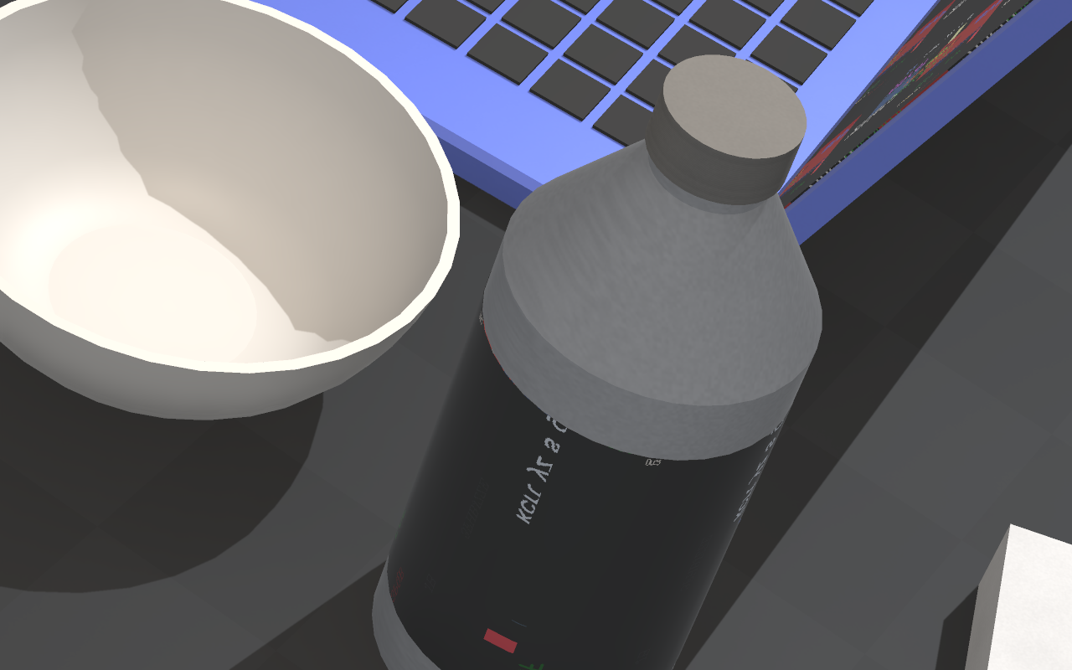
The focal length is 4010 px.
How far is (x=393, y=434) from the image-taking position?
948mm

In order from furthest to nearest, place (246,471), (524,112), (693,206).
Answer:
(524,112) > (246,471) > (693,206)

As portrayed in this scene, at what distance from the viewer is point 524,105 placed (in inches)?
40.35

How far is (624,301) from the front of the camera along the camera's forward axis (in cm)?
80.7

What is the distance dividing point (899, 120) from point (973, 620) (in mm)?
121

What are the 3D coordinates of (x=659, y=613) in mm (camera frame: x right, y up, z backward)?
(27, -60, -863)

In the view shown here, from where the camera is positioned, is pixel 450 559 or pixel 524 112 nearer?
pixel 450 559

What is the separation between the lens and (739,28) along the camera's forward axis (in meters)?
1.068

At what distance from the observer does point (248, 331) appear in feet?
3.127

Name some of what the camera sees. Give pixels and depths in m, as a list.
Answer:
- bowl (208, 204): 0.977 m

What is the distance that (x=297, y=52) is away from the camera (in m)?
0.970

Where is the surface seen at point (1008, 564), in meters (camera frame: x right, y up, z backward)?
(0.111, -0.054, -0.939)

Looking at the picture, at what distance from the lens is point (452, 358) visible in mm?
971

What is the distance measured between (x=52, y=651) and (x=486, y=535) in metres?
0.101

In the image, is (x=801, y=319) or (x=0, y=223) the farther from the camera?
(x=0, y=223)

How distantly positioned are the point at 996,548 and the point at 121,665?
226 mm

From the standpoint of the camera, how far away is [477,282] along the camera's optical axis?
0.992 meters
